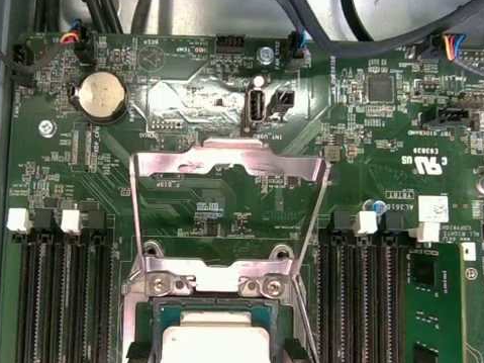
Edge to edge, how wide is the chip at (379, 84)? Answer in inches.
0.4 inches
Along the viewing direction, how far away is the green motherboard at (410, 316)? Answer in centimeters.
15.8 centimeters
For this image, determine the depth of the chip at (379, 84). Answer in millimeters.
178 millimeters
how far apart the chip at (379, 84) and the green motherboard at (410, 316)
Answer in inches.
3.9 inches
